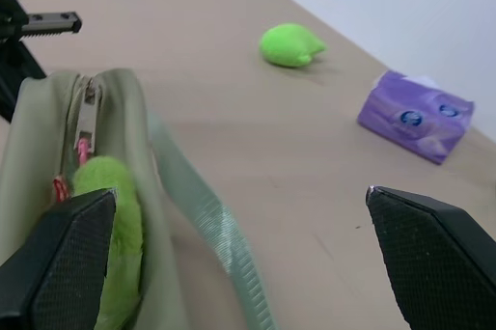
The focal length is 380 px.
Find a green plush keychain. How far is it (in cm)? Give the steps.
Position in the image: (290, 45)
Edge pixels: (272, 28), (307, 64)
Apparent size = √((307 − 272)² + (64 − 28)²) = 50 px
Actual size ≈ 7.8 cm
Distance from the camera = focal length × actual size / apparent size = 380 × 7.8 / 50 = 59.3 cm
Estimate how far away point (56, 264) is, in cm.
6.5
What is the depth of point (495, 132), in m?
0.53
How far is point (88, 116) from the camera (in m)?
0.16
